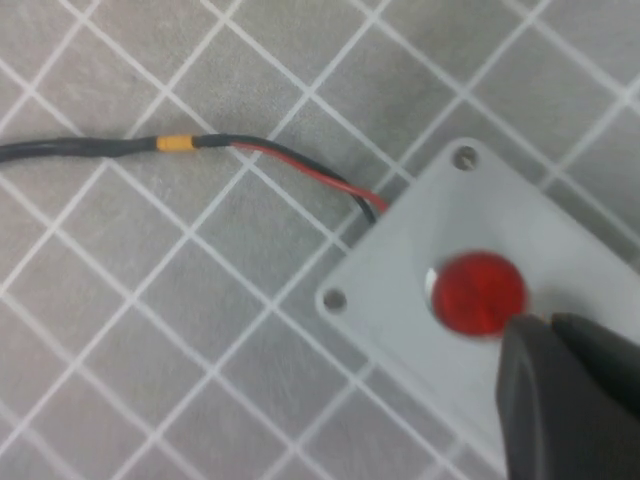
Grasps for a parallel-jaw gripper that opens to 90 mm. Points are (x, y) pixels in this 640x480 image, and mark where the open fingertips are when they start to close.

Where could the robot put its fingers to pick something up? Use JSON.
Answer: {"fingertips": [[210, 199], [217, 87]]}

